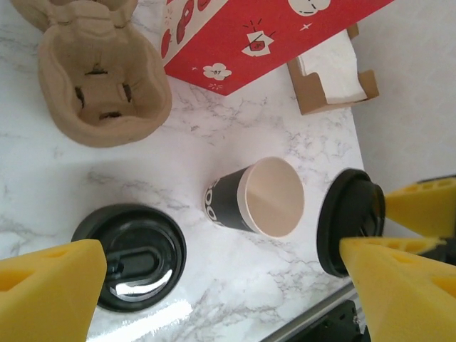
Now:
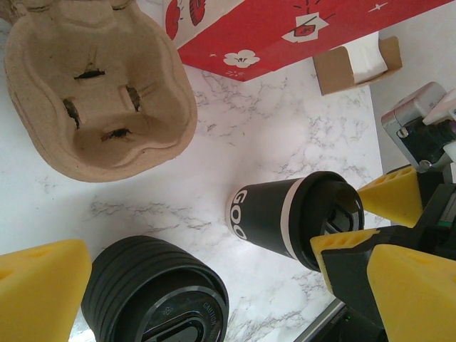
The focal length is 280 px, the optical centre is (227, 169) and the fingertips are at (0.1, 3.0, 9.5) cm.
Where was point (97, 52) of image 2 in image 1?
[102, 54]
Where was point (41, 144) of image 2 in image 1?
[54, 105]
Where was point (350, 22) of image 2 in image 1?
[290, 39]
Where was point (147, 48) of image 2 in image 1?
[138, 54]
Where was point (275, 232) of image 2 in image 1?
[237, 210]
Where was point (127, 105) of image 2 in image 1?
[121, 96]
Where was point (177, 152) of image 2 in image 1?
[153, 126]
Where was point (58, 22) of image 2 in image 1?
[76, 31]
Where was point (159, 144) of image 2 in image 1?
[139, 118]
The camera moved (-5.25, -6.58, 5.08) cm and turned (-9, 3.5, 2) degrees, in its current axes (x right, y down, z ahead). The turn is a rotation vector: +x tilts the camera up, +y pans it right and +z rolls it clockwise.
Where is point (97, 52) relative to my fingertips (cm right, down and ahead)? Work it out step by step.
Match in image 1: (102, 54)
Lens distortion: small
With the camera's turn undone = (102, 54) rotated by (9, -3.5, -2) degrees = (64, -1)
Disparity in y = -1 - 52 = -53 px
Pixels from centre = -1 - 169 = -170 px
Depth = (focal length × move down - pixels from centre × move ahead) / disparity = (280 × (-6.58) - (-170) × 5.08) / (-53) = (-1842.4 - (-863.6)) / (-53) = -978.8 / (-53) = 18.5 cm
Right of the camera = (x - centre x) × depth / focal length = (97 - 227) × 18.5 / 280 = -8.6 cm
Down from the camera = (y - centre y) × depth / focal length = (52 - 169) × 18.5 / 280 = -7.7 cm
From the fingertips = (right, down, depth) - fingertips = (-8.6, -7.7, 18.5) - (0.1, 3.0, 9.5) = (-8.7, -10.7, 9.0) cm
Between the fingers? no
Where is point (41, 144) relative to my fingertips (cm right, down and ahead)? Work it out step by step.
Match in image 1: (54, 105)
Lens distortion: small
With the camera's turn undone = (54, 105) rotated by (9, -3.5, -2) degrees = (17, 60)
Disparity in y = 60 - 144 = -84 px
Pixels from centre = 60 - 169 = -109 px
Depth = (focal length × move down - pixels from centre × move ahead) / disparity = (280 × (-6.58) - (-109) × 5.08) / (-84) = (-1842.4 - (-553.72)) / (-84) = -1288.68 / (-84) = 15.3 cm
Right of the camera = (x - centre x) × depth / focal length = (41 - 227) × 15.3 / 280 = -10.2 cm
Down from the camera = (y - centre y) × depth / focal length = (144 - 169) × 15.3 / 280 = -1.4 cm
From the fingertips = (right, down, depth) - fingertips = (-10.2, -1.4, 15.3) - (0.1, 3.0, 9.5) = (-10.3, -4.4, 5.8) cm
Between the fingers? no
